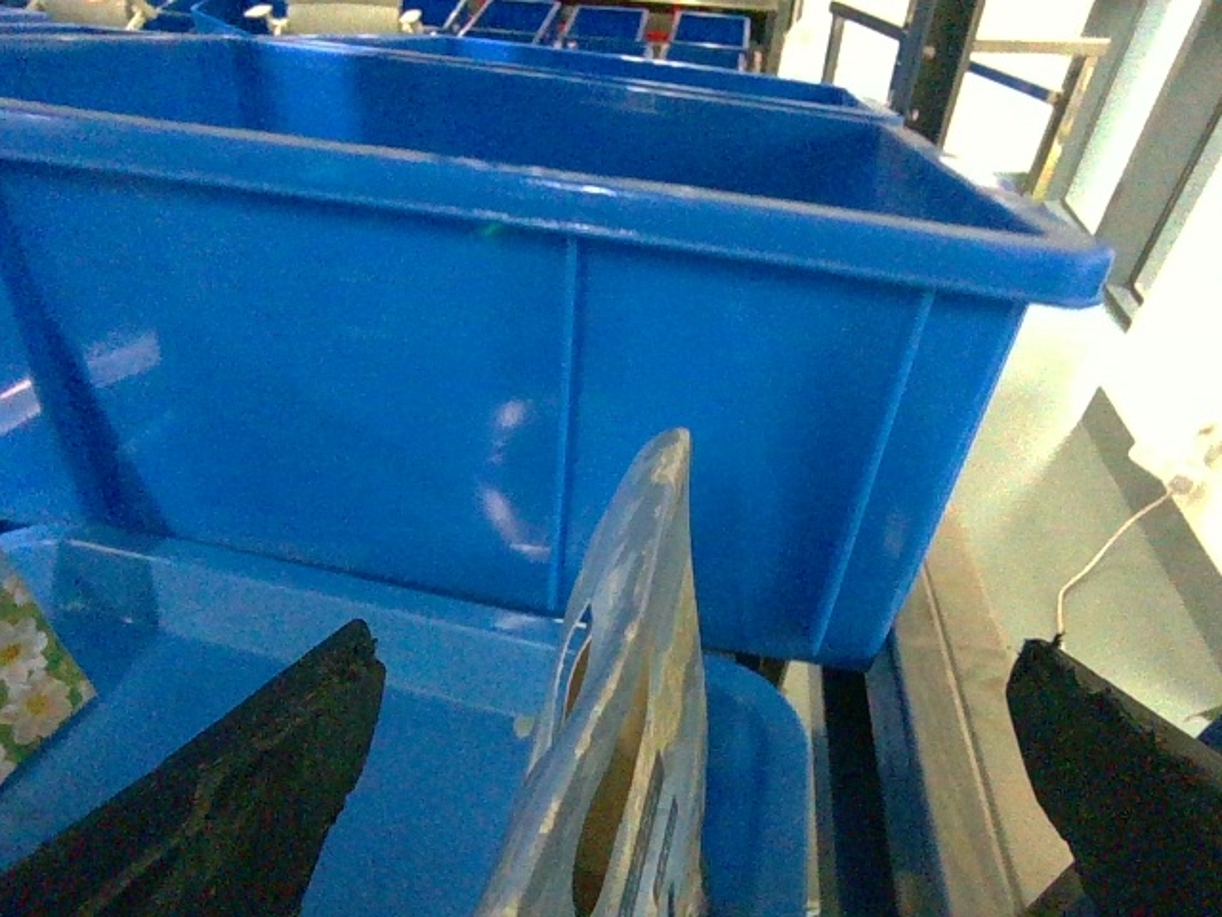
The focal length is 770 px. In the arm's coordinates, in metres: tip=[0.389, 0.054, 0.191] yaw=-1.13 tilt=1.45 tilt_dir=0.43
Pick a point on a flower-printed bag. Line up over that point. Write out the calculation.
Flower-printed bag: at (44, 686)
Where the gripper would land: (670, 831)
Error right in the picture ≈ -0.202 m
Error up in the picture ≈ 0.091 m
Picture right, in the arm's axes = (cos(yaw), sin(yaw)) = (cos(-1.13), sin(-1.13)) = (0.427, -0.904)
Picture up, in the arm's axes = (-sin(yaw), cos(yaw)) = (0.904, 0.427)
Move = error right × picture right + error up × picture up = -0.202 × (0.427, -0.904) + 0.091 × (0.904, 0.427) = (-0.004, 0.221) m
Target = tip + move = (0.389, 0.054) + (-0.004, 0.221) = (0.385, 0.275) m
Length of the move = √((-0.004)² + 0.221²) = 0.221 m
Lined up to begin with (within 0.02 m)? 0.221 ≥ 0.02, so no
